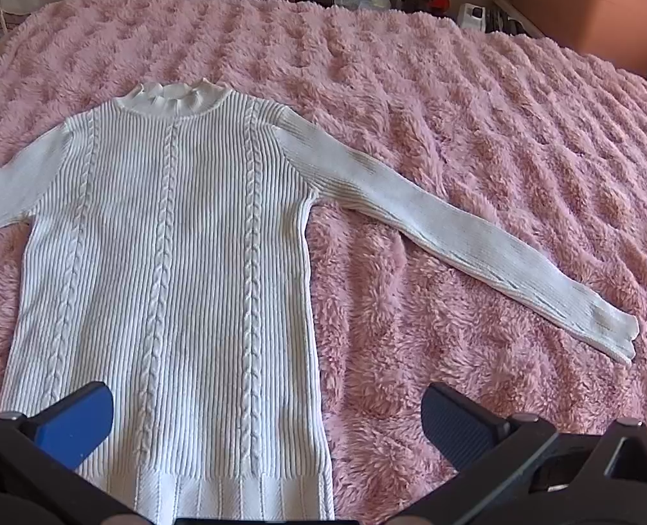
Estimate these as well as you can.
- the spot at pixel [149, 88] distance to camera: 647 millimeters.
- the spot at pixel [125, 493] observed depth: 320 millimeters.
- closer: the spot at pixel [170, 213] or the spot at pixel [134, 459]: The spot at pixel [134, 459].
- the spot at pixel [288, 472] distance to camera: 356 millimeters.
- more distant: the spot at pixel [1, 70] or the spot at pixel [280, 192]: The spot at pixel [1, 70].
